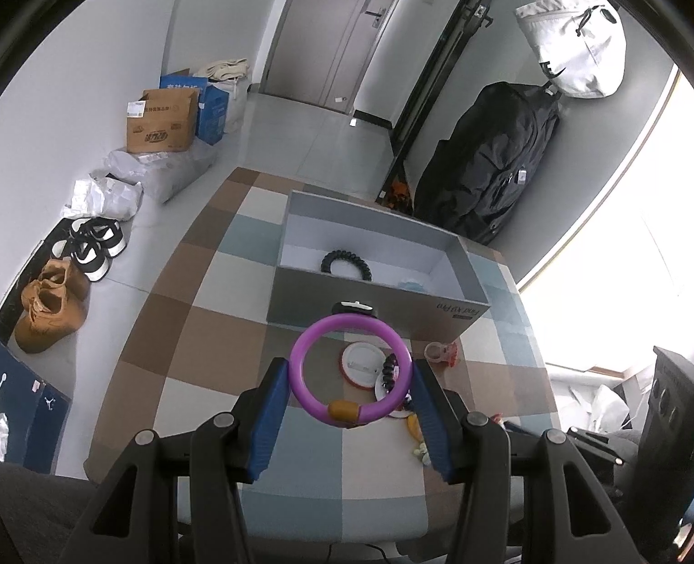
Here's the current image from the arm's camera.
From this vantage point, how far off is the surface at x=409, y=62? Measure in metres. 1.74 m
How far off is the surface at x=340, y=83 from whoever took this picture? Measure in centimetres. 194 cm
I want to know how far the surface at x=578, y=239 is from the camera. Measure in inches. 15 in
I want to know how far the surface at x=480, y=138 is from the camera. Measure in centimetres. 47 cm
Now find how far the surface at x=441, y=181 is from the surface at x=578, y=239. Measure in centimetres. 33 cm
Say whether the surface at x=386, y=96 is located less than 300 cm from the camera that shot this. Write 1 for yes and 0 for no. 1
